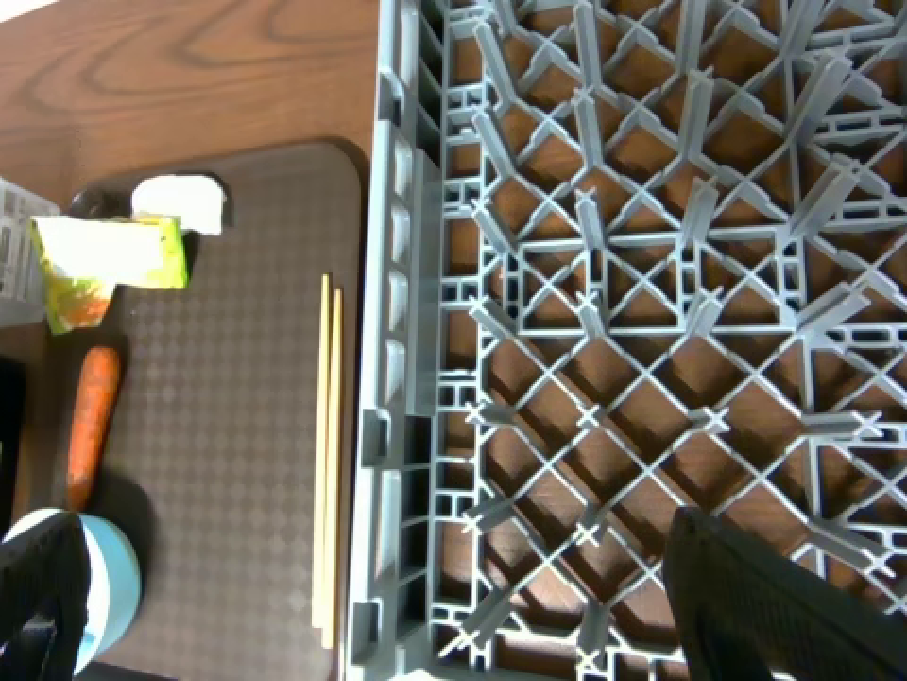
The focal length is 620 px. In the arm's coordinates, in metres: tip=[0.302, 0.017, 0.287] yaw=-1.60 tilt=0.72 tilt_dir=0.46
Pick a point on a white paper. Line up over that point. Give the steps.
White paper: pixel (176, 199)
Where the gripper would land: (573, 486)
Gap right in the image: about -0.288 m
Gap up in the image: about 0.215 m
Image right, in the arm's axes = (cos(yaw), sin(yaw)) = (cos(-1.60), sin(-1.60)) = (-0.029, -1.000)
Image up, in the arm's axes = (-sin(yaw), cos(yaw)) = (1.000, -0.029)
Move = gap right * image right + gap up * image up = -0.288 * (-0.029, -1.000) + 0.215 * (1.000, -0.029) = (0.223, 0.282) m
Goal = tip + move = (0.302, 0.017) + (0.223, 0.282) = (0.525, 0.299) m
Distance to move = sqrt(0.223^2 + 0.282^2) = 0.360 m
Lined up already (within 0.02 m)? 0.360 >= 0.02, so no
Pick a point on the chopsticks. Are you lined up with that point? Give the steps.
Chopsticks: pixel (322, 454)
Where the gripper would land: (573, 486)
Gap right in the image: about -0.166 m
Gap up in the image: about 0.018 m
Image right, in the arm's axes = (cos(yaw), sin(yaw)) = (cos(-1.60), sin(-1.60)) = (-0.029, -1.000)
Image up, in the arm's axes = (-sin(yaw), cos(yaw)) = (1.000, -0.029)
Move = gap right * image right + gap up * image up = -0.166 * (-0.029, -1.000) + 0.018 * (1.000, -0.029) = (0.023, 0.165) m
Goal = tip + move = (0.302, 0.017) + (0.023, 0.165) = (0.325, 0.182) m
Distance to move = sqrt(0.023^2 + 0.165^2) = 0.167 m
Lined up (within 0.02 m)? 0.167 >= 0.02, so no
